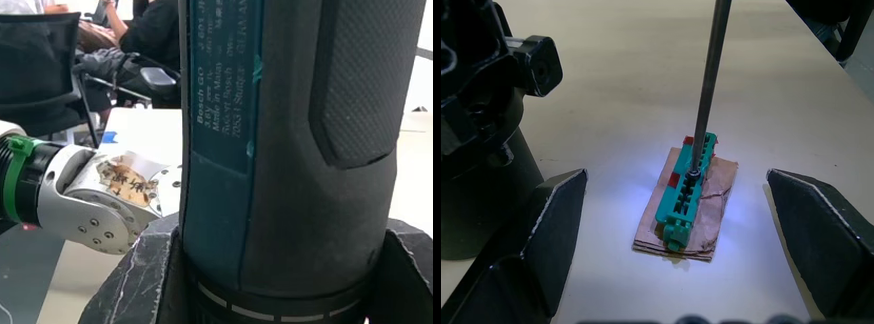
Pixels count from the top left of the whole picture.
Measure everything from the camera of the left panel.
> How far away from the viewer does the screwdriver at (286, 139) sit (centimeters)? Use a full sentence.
The distance from the camera to the screwdriver at (286, 139) is 5.7 cm.
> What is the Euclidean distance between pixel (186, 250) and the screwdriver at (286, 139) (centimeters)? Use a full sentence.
Pixel (186, 250) and the screwdriver at (286, 139) sit about 3.0 cm from each other.
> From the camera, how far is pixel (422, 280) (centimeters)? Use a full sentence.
The estimated depth of pixel (422, 280) from the camera is 6.2 cm.
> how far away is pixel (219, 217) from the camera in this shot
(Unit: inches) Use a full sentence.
The range from the camera to pixel (219, 217) is 2.6 in.
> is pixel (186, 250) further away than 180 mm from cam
no
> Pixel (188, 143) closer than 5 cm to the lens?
no
